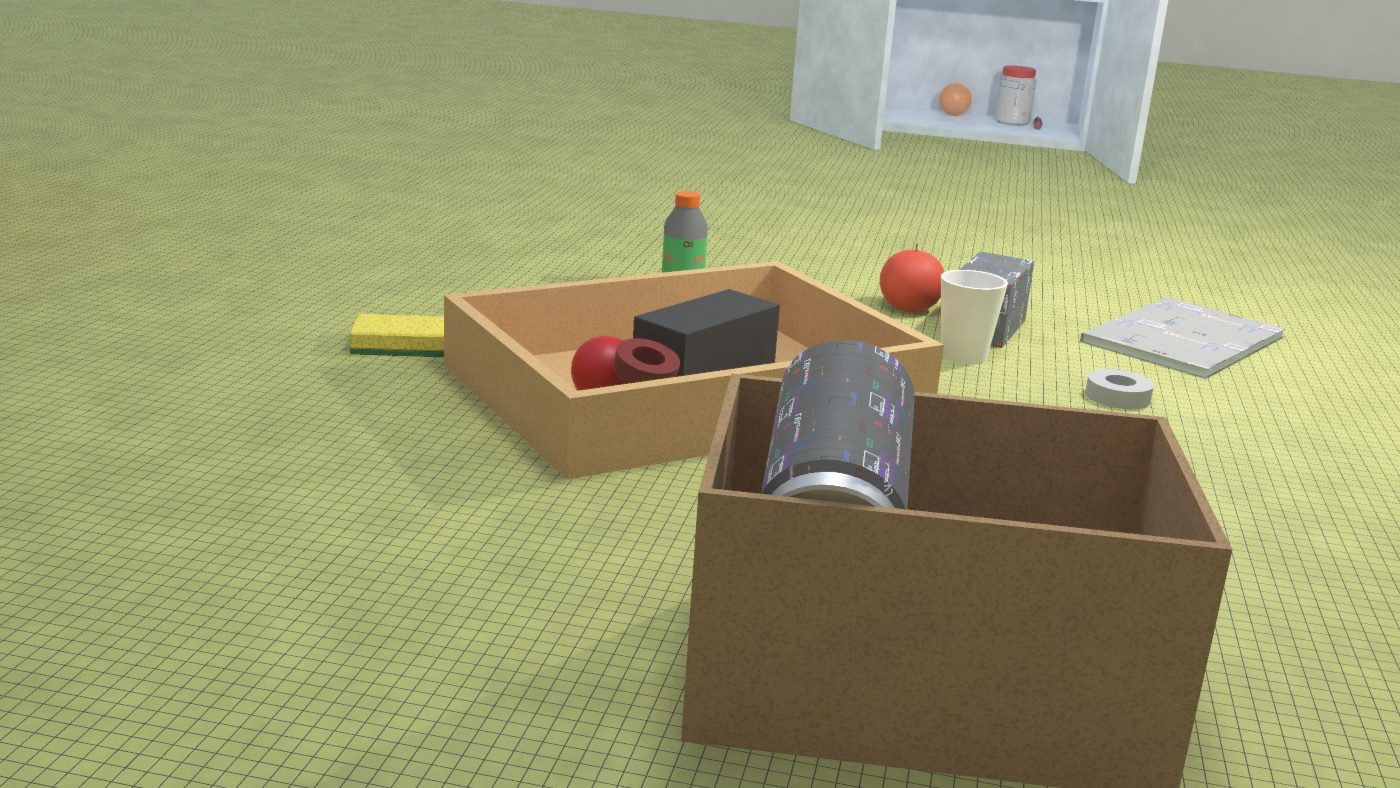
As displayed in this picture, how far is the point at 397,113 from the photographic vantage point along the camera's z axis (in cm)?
268.3

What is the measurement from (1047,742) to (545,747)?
30.2cm

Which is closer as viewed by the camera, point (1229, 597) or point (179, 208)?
point (1229, 597)

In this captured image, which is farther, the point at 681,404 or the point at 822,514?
the point at 681,404

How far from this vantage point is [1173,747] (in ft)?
2.77

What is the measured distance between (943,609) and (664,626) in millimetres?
248

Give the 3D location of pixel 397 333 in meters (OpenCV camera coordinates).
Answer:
(-0.311, -0.062, 1.473)

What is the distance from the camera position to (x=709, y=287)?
5.187 feet

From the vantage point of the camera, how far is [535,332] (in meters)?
1.49

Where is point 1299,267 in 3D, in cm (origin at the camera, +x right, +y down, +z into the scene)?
(85.8, -18.1, 204.8)

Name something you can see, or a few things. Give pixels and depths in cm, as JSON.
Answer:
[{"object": "jar", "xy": [843, 427], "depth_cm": 85.2}]

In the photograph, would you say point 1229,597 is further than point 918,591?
Yes

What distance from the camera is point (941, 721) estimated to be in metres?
0.86

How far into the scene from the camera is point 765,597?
0.84 m

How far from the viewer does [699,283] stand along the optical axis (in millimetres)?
1572

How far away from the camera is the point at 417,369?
4.752 feet

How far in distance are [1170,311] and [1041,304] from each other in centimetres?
15.5

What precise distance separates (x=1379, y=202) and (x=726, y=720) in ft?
6.79
